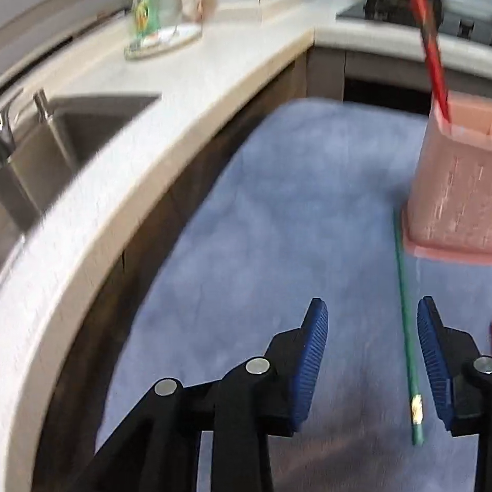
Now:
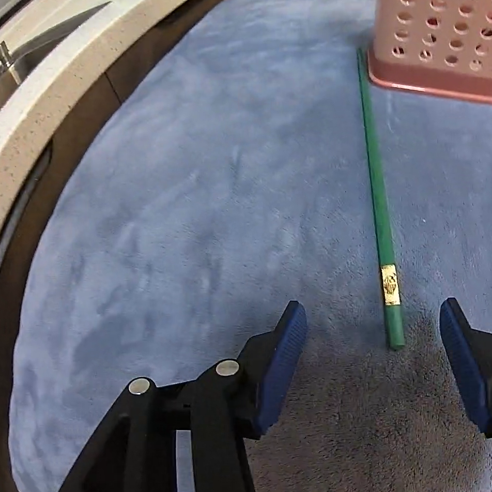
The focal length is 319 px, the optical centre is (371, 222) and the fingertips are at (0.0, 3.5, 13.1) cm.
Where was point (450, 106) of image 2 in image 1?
[462, 270]
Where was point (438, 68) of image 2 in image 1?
[457, 245]
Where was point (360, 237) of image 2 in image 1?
[398, 379]
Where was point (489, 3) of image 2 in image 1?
out of view
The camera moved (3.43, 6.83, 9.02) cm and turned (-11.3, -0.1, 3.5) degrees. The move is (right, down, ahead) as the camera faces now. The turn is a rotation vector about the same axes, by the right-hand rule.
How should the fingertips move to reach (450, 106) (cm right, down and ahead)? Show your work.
In image 1: (462, 270)
Lens distortion: too large to triangulate
Depth ≈ 22.3 cm
Right of the camera ≈ 6.0 cm
Down from the camera ≈ -8.7 cm
Offset = (right, down, depth) - fingertips = (6.0, -8.7, 22.3) - (0.0, 3.5, 13.1) = (6.0, -12.2, 9.2) cm
Between the fingers? no
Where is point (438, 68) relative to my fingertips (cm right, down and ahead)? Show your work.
In image 1: (457, 245)
Lens distortion: too large to triangulate
Depth ≈ 21.0 cm
Right of the camera ≈ 4.9 cm
Down from the camera ≈ -11.2 cm
Offset = (right, down, depth) - fingertips = (4.9, -11.2, 21.0) - (0.0, 3.5, 13.1) = (4.9, -14.7, 7.9) cm
Between the fingers? no
